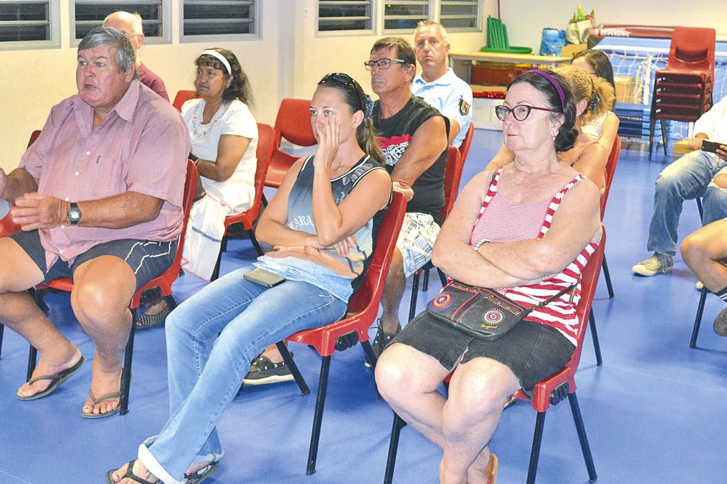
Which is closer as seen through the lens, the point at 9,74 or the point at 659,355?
the point at 659,355

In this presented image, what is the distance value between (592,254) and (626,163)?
692 cm

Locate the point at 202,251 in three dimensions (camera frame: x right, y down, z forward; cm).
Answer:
(-75, 4, 479)

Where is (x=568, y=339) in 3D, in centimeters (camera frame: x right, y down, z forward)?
(61, 29, 305)

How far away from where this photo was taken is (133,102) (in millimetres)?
3774

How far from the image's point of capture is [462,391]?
2816 millimetres

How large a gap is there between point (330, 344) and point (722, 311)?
7.78ft

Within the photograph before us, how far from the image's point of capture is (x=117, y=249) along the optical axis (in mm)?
3752

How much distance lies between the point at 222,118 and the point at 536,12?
29.7 feet

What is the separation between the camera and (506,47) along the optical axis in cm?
1326

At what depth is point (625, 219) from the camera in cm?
717

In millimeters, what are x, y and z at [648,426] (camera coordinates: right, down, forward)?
(1040, 674, 3758)

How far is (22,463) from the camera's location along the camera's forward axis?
3340mm

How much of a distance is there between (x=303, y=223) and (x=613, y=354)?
1.71 m

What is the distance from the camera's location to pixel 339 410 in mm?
3845

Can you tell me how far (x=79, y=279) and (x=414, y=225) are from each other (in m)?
1.48

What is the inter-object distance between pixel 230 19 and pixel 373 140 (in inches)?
255

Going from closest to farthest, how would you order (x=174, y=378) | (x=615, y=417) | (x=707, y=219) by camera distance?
1. (x=174, y=378)
2. (x=615, y=417)
3. (x=707, y=219)

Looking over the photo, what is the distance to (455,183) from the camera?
482 cm

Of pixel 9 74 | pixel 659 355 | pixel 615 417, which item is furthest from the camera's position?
pixel 9 74

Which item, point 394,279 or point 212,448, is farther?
point 394,279

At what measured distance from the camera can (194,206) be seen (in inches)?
191
